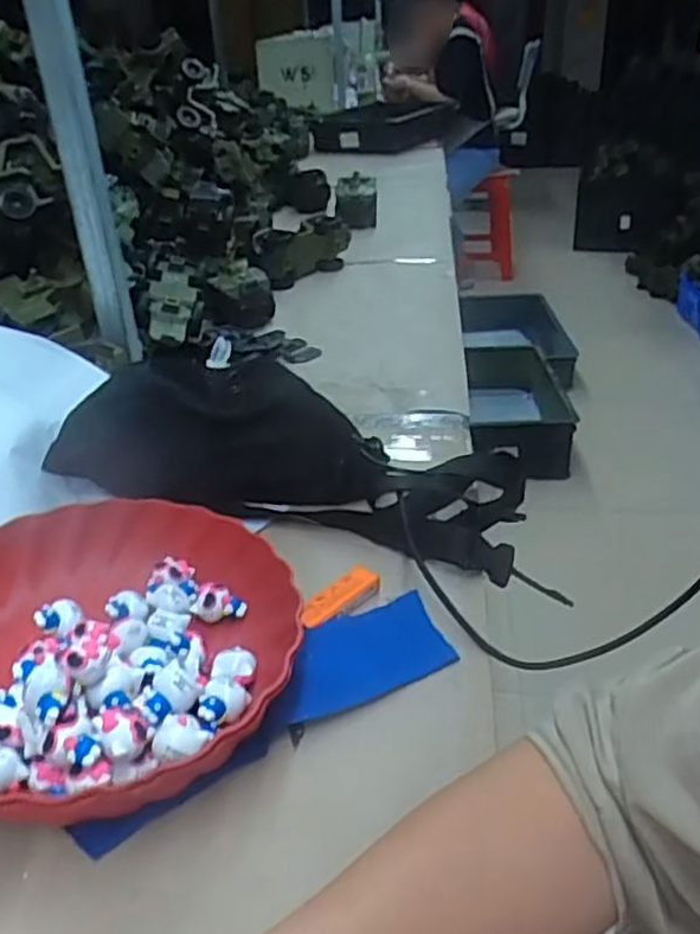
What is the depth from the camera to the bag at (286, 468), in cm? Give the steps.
Opposite edges: (71, 411), (522, 517)
True span parallel to the image plane ≈ 37.4 cm
Span in pixels = √((522 - 71)² + (517 - 411)²) = 463 px
Focal length ≈ 770 px
Depth = focal length · true span / span in pixels = 770 · 37.4 / 463 = 62.2 cm
